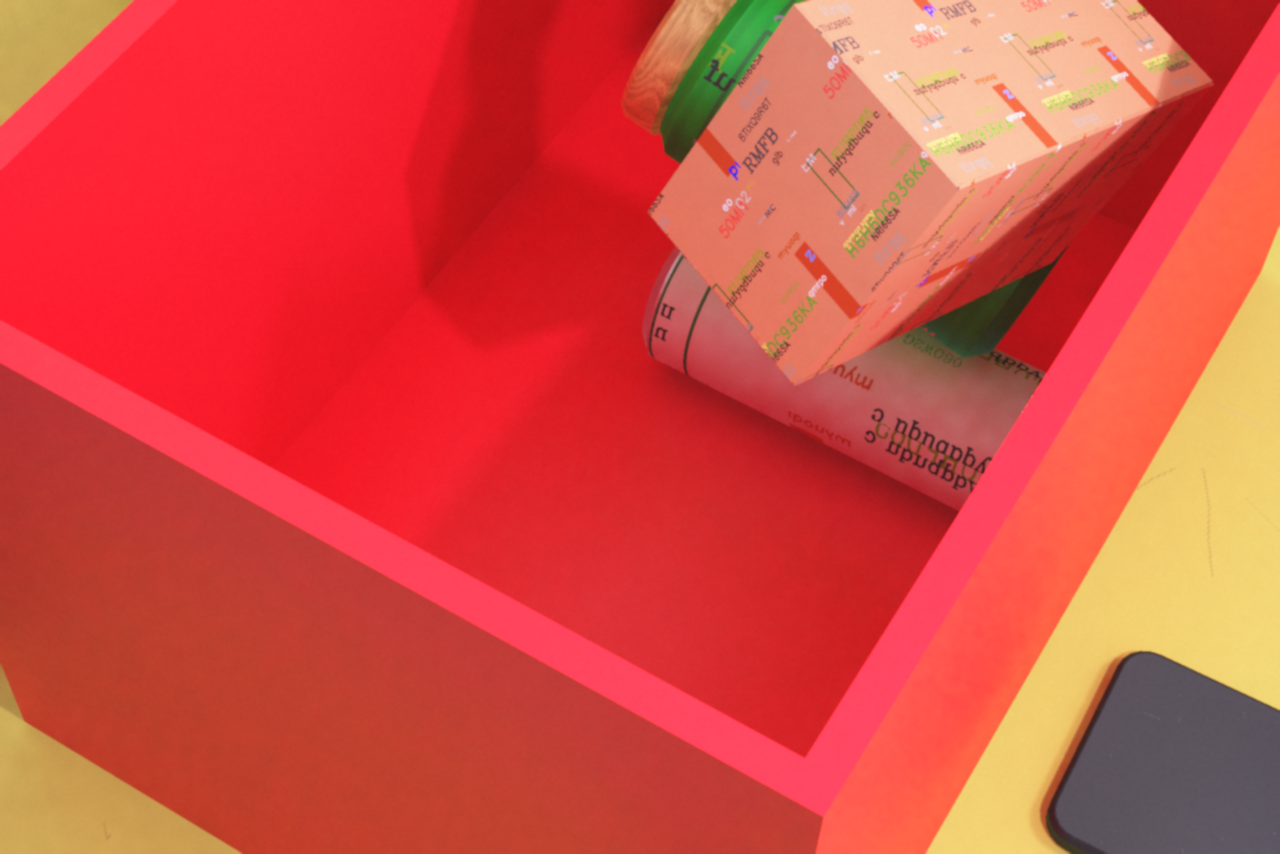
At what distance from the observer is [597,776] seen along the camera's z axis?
0.500 meters

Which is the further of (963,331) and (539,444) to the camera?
(539,444)

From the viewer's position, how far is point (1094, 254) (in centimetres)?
82.5

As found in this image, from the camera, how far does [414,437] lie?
0.769 metres

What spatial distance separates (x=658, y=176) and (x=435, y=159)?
10.7cm

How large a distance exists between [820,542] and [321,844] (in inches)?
8.00

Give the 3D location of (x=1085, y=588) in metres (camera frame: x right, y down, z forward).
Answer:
(0.147, 0.053, 0.745)

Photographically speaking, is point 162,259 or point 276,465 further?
point 276,465

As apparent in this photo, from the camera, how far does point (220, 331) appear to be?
0.684 m

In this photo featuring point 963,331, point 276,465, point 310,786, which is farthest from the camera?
point 276,465

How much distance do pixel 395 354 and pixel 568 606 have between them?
0.389 feet

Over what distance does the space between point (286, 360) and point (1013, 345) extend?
25.5 centimetres

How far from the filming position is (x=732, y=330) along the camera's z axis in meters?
0.744

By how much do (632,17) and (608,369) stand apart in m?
0.156

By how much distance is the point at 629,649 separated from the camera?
724mm

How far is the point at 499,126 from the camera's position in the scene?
0.799 m

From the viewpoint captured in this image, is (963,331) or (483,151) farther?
(483,151)

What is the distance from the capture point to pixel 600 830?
521mm

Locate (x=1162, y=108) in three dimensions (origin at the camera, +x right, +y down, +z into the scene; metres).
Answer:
(0.140, -0.085, 0.604)

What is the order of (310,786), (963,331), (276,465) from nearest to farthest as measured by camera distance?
(310,786) → (963,331) → (276,465)

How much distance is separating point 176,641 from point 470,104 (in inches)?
10.13

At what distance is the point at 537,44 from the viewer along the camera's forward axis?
31.36 inches

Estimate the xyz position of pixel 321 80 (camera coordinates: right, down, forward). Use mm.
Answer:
(-94, -102, 669)
